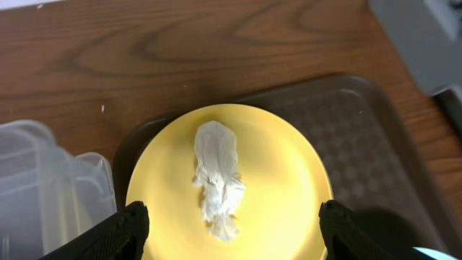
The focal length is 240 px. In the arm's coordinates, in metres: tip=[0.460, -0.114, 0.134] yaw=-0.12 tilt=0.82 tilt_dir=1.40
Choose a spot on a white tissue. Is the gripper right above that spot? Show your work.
White tissue: pixel (217, 173)
Going straight down, the gripper lands at: (224, 215)
Offset right in the picture ≈ -0.007 m
Offset up in the picture ≈ 0.035 m
Picture right, in the arm's axes = (cos(yaw), sin(yaw)) = (cos(-0.12), sin(-0.12)) = (0.993, -0.120)
Picture up, in the arm's axes = (-sin(yaw), cos(yaw)) = (0.120, 0.993)
Move = offset right × picture right + offset up × picture up = -0.007 × (0.993, -0.120) + 0.035 × (0.120, 0.993) = (-0.003, 0.036) m
Target = tip + move = (0.460, -0.114) + (-0.003, 0.036) = (0.457, -0.078) m
Length of the move = √((-0.003)² + 0.036²) = 0.036 m
Lined up (within 0.02 m)? 0.036 ≥ 0.02, so no
